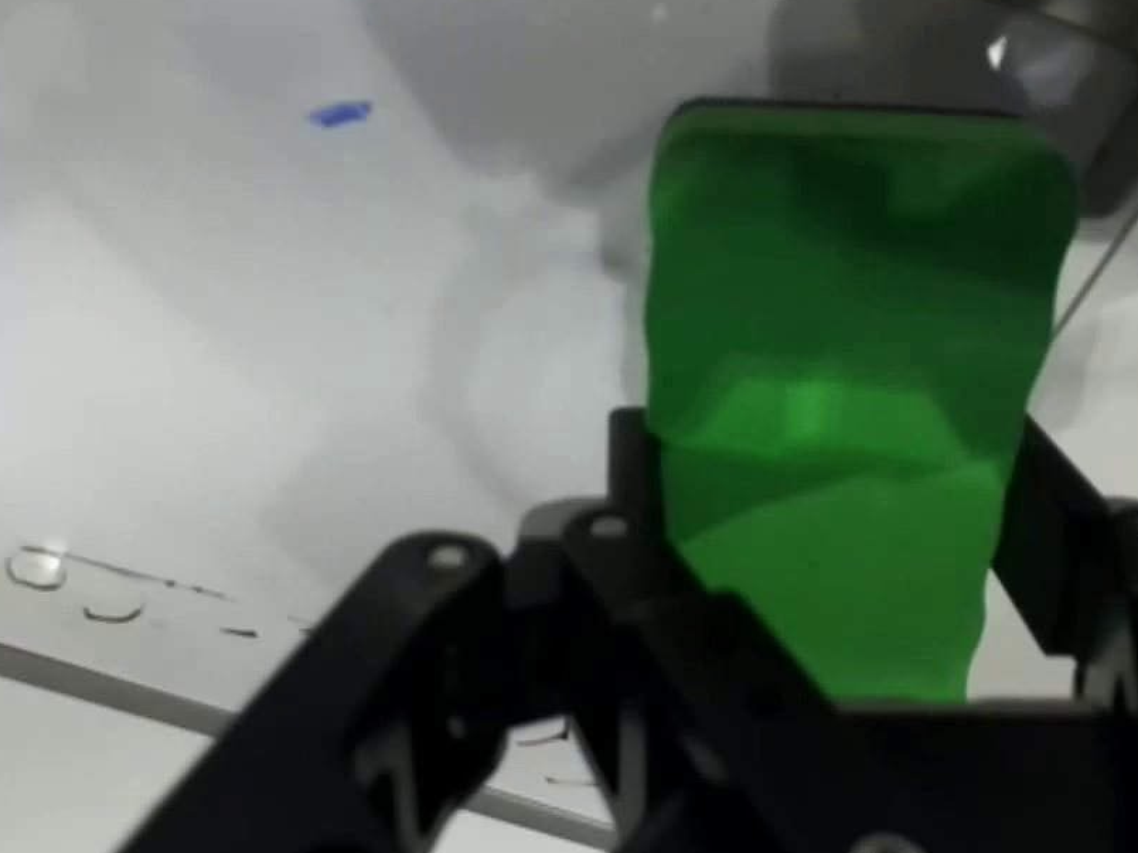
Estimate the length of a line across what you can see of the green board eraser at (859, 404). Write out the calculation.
Actual size ≈ 5.3 cm
Edges: (649, 394), (1024, 412)
Size in the image = sqrt((1024 - 649)^2 + (412 - 394)^2) = 375 px
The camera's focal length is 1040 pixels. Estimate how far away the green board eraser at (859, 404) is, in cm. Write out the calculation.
Depth = focal length * actual size / size in the image = 1040 * 5.3 / 375 = 14.7 cm
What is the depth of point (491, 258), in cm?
21.3
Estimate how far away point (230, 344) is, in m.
0.235
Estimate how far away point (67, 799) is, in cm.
35.2
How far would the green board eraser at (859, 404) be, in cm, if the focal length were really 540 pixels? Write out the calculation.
Depth = focal length * actual size / size in the image = 540 * 5.3 / 375 = 7.6 cm
